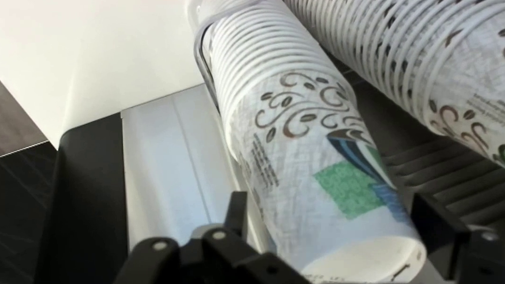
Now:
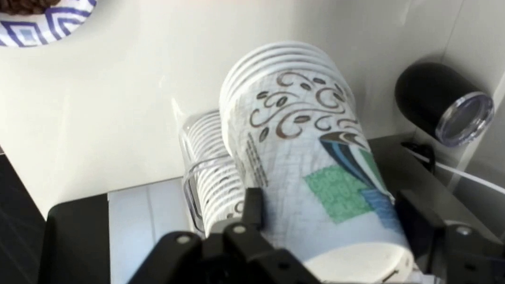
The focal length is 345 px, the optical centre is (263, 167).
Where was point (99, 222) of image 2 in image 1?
[113, 141]
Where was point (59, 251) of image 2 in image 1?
[69, 176]
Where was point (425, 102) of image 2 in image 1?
out of view
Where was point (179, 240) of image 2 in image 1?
on the gripper
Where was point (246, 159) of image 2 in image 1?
moved
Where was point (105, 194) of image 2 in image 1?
[118, 114]
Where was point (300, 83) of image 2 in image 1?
moved
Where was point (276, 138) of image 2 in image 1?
moved
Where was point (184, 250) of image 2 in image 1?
on the gripper
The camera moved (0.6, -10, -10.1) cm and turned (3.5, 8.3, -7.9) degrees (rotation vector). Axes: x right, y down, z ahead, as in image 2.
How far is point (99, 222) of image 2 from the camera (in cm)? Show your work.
In image 1: (113, 141)
Lens distortion: small
With the camera's turn undone = (113, 141) rotated by (-3.5, -8.3, 7.9) degrees = (54, 135)
Parallax in y = 135 - 222 = -87 px
Pixels from centre = 135 - 167 = -32 px
Depth = (focal length * move down - pixels from centre * move ahead) / parallax = (345 * (-10) - (-32) * (-10.1)) / (-87) = (-3450 - 323.2) / (-87) = -3773.2 / (-87) = 43.4 cm
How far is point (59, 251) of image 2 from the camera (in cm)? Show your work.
In image 1: (69, 176)
Lens distortion: small
With the camera's turn undone = (69, 176) rotated by (-3.5, -8.3, 7.9) degrees = (-4, 166)
Parallax in y = 166 - 251 = -85 px
Pixels from centre = 166 - 167 = -1 px
Depth = (focal length * move down - pixels from centre * move ahead) / parallax = (345 * (-10) - (-1) * (-10.1)) / (-85) = (-3450 - 10.1) / (-85) = -3460.1 / (-85) = 40.7 cm
